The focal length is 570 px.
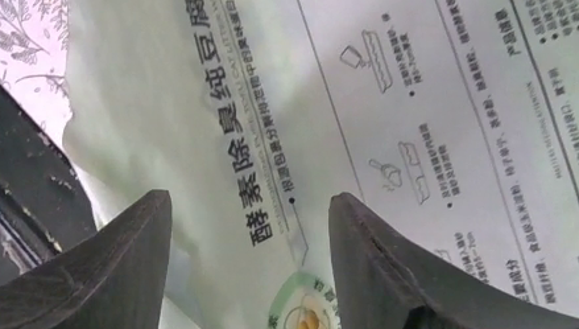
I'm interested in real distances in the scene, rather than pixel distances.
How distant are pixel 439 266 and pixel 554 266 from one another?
0.142 meters

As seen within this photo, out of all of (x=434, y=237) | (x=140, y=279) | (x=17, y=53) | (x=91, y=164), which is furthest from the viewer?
(x=17, y=53)

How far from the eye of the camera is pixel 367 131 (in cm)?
22.4

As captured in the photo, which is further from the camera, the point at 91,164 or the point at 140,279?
the point at 91,164

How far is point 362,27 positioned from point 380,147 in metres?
0.047

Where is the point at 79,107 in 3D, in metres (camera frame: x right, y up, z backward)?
(-0.061, 0.017, -0.162)

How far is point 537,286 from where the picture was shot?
22.0cm

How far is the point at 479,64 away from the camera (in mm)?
219

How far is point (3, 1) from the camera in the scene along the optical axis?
32.6 cm

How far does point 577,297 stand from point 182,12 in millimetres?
174

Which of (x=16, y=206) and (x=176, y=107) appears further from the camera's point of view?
(x=16, y=206)

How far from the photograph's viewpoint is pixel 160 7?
7.25 inches

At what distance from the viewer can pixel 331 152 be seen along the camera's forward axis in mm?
225

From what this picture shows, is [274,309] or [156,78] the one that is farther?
[274,309]

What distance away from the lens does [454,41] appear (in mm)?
220

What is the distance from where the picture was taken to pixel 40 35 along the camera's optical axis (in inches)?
12.64

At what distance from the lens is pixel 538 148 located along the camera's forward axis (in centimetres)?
21.6

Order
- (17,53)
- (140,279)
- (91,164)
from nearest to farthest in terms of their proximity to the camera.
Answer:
(140,279) < (91,164) < (17,53)

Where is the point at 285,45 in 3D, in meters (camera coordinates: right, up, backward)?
(-0.002, 0.047, -0.222)

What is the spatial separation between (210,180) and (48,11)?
196mm

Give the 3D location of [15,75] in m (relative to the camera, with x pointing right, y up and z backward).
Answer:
(-0.165, 0.053, -0.329)

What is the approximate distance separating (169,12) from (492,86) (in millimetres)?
122

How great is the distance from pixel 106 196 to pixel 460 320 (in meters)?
0.118
